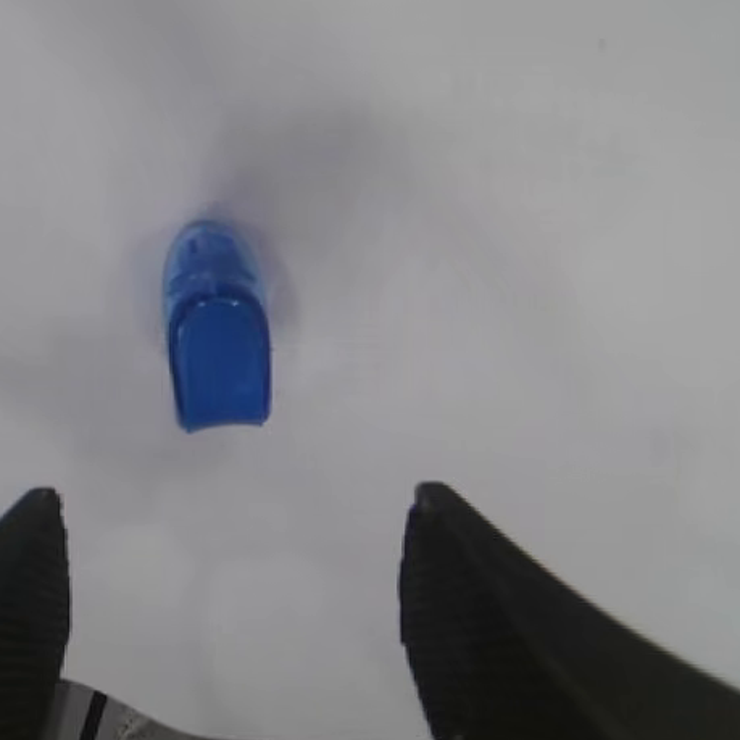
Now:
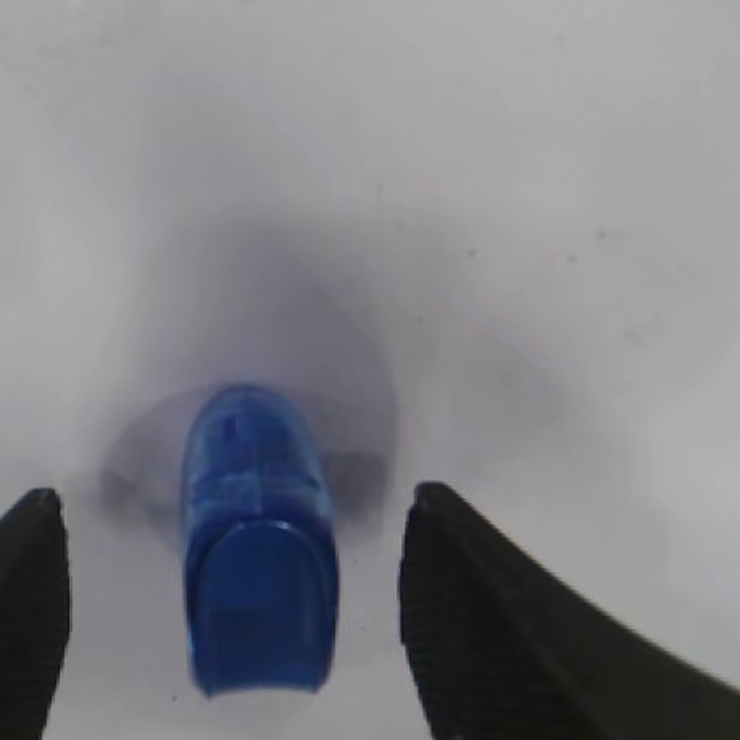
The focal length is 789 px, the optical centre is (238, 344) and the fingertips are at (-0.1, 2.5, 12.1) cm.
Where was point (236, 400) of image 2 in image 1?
[197, 230]
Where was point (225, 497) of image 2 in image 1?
[190, 287]
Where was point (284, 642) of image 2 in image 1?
[238, 387]
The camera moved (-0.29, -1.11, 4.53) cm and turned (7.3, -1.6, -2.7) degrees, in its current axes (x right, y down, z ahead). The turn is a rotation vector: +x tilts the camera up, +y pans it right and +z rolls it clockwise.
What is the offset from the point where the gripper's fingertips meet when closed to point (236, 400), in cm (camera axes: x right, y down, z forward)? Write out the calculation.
Match in image 1: (197, 230)
Lens distortion: small
Without the rotation = (197, 230) rotated by (-7.3, 1.6, 2.7) degrees = (222, 330)
Parallax in y = 330 - 400 = -70 px
Pixels from centre = 330 - 344 = -14 px
Depth = (focal length * move down - pixels from centre * move ahead) / parallax = (789 * (-1.11) - (-14) * 4.53) / (-70) = (-875.79 - (-63.42)) / (-70) = -812.37 / (-70) = 11.6 cm
Right of the camera = (x - centre x) * depth / focal length = (236 - 238) * 11.6 / 789 = 0.0 cm
Down from the camera = (y - centre y) * depth / focal length = (400 - 344) * 11.6 / 789 = 0.8 cm
Offset = (right, down, depth) - fingertips = (0.0, 0.8, 11.6) - (-0.1, 2.5, 12.1) = (0.1, -1.7, -0.5) cm
Between the fingers? maybe
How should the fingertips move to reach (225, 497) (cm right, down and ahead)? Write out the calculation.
Match in image 1: (190, 287)
Lens distortion: small
Without the rotation = (190, 287) rotated by (-7.3, 1.6, 2.7) degrees = (213, 386)
Parallax in y = 386 - 497 = -111 px
Pixels from centre = 386 - 344 = 42 px
Depth = (focal length * move down - pixels from centre * move ahead) / parallax = (789 * (-1.11) - 42 * 4.53) / (-111) = (-875.79 - 190.26) / (-111) = -1066.05 / (-111) = 9.6 cm
Right of the camera = (x - centre x) * depth / focal length = (225 - 238) * 9.6 / 789 = -0.2 cm
Down from the camera = (y - centre y) * depth / focal length = (497 - 344) * 9.6 / 789 = 1.9 cm
Offset = (right, down, depth) - fingertips = (-0.2, 1.9, 9.6) - (-0.1, 2.5, 12.1) = (-0.1, -0.6, -2.5) cm
Between the fingers? maybe
